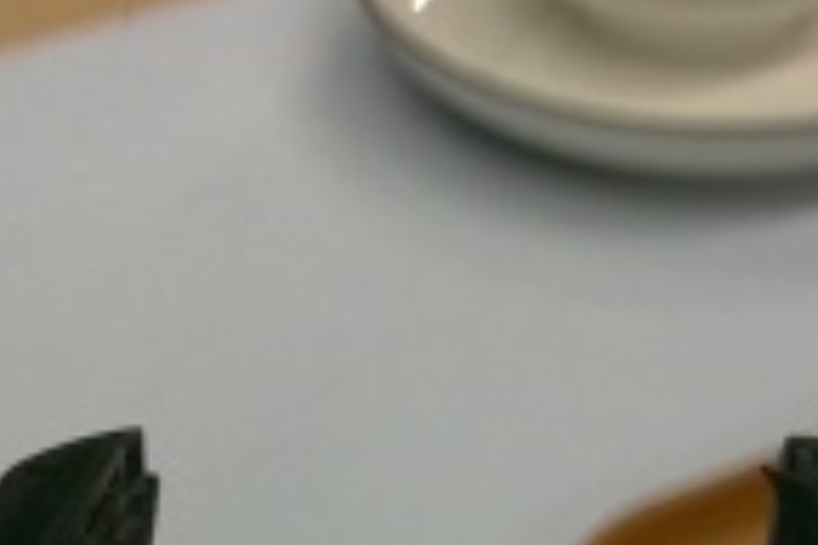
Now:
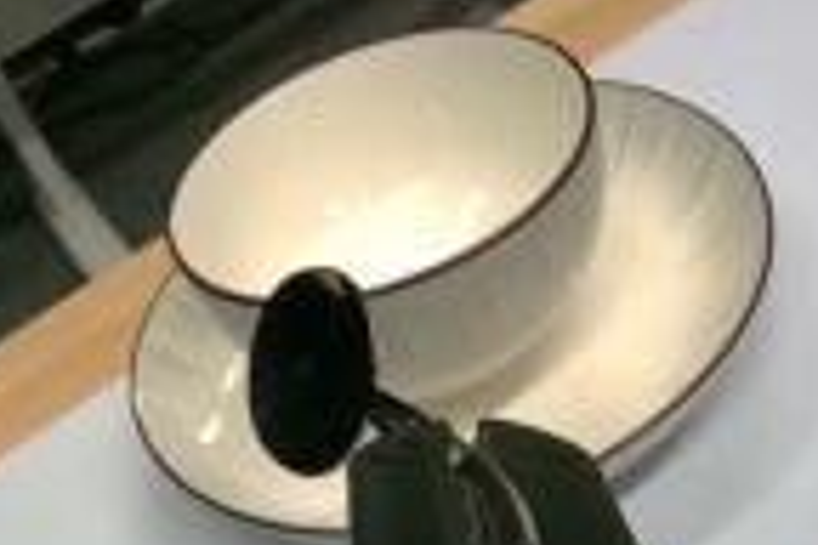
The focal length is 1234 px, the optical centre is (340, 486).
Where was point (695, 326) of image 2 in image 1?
out of view
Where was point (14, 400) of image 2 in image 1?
out of view
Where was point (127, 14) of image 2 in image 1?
out of view
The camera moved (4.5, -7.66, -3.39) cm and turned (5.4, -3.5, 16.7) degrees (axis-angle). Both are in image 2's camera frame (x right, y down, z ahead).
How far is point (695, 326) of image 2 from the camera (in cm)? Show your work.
Same point in image 1: out of view, so can't triangulate
Estimated depth ≈ 32.0 cm
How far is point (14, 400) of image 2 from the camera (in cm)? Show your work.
Same point in image 1: out of view, so can't triangulate
Estimated depth ≈ 46.2 cm
